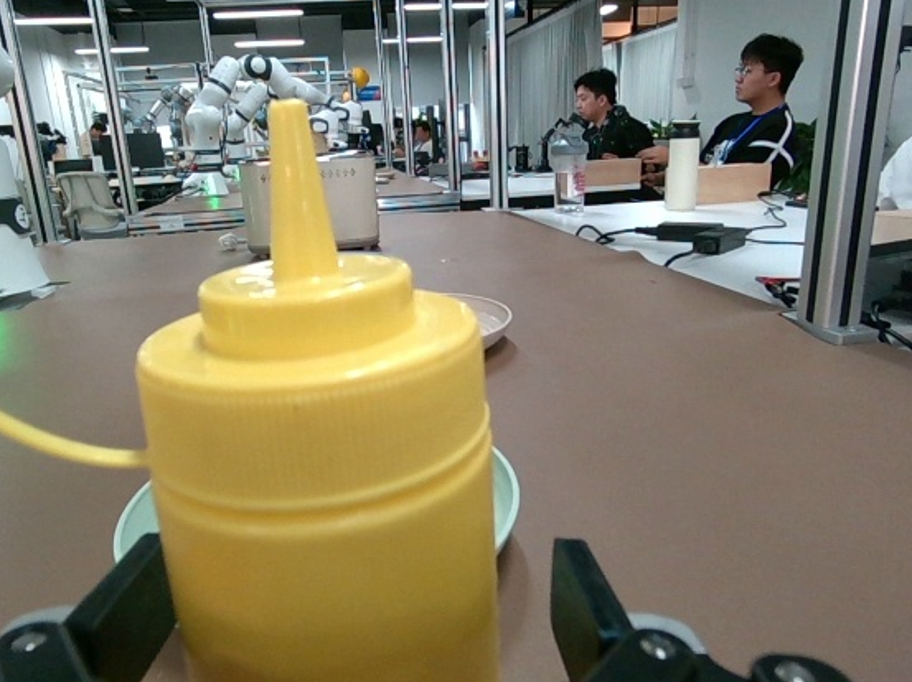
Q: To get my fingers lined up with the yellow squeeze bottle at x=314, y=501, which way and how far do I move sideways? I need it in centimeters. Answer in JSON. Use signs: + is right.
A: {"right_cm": -0.4}
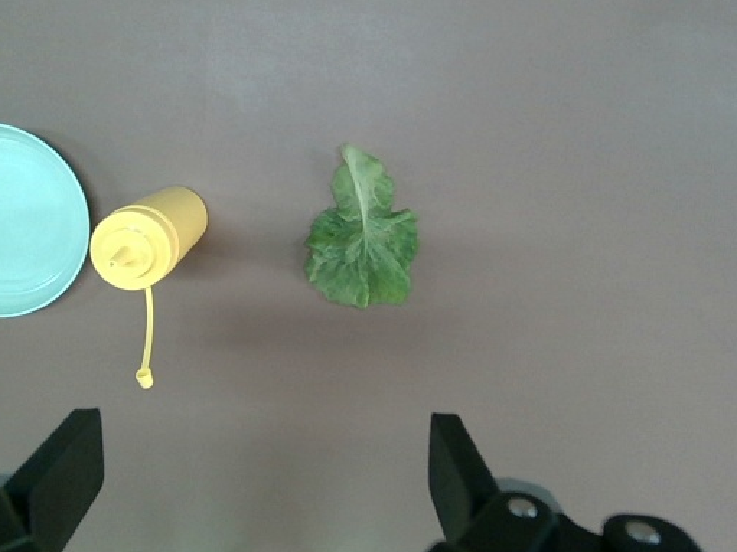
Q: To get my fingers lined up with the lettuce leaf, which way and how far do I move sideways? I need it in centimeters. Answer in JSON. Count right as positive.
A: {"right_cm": 6.8}
